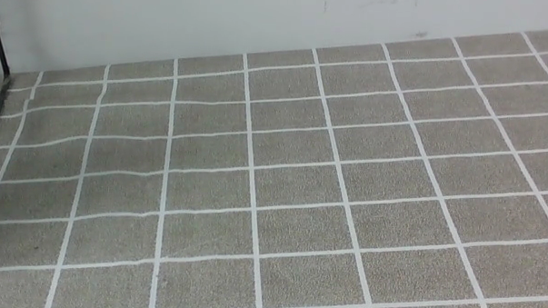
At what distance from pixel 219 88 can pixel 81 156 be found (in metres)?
0.11

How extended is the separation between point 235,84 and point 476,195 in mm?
189

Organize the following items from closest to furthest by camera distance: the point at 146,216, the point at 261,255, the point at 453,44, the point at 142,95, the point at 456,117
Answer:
the point at 261,255, the point at 146,216, the point at 456,117, the point at 142,95, the point at 453,44

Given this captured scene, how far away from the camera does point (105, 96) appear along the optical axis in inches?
21.45

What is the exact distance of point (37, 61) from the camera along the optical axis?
1.928 ft

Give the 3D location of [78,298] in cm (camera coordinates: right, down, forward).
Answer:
(-9.0, 6.7, 37.3)

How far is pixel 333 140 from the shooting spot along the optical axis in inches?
19.16

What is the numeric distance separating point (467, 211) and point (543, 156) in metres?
0.07

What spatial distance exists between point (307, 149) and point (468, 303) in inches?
5.82

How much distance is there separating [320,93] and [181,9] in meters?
0.12

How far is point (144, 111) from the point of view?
0.53 m

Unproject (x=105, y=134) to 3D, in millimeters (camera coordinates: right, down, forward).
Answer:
(-103, -12, 502)

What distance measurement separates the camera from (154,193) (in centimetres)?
44.5

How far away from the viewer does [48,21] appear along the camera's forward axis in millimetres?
571

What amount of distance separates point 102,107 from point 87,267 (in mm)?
164

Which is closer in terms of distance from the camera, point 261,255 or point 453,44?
point 261,255

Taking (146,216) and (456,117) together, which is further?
(456,117)

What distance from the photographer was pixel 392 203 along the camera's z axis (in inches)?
16.95

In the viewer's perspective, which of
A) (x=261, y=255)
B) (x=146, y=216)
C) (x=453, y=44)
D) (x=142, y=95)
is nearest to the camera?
(x=261, y=255)

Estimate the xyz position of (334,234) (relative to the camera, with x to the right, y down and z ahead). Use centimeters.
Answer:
(3.0, 4.0, 41.0)

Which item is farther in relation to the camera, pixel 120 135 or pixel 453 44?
pixel 453 44

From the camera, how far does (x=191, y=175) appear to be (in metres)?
0.46

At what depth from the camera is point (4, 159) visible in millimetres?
480
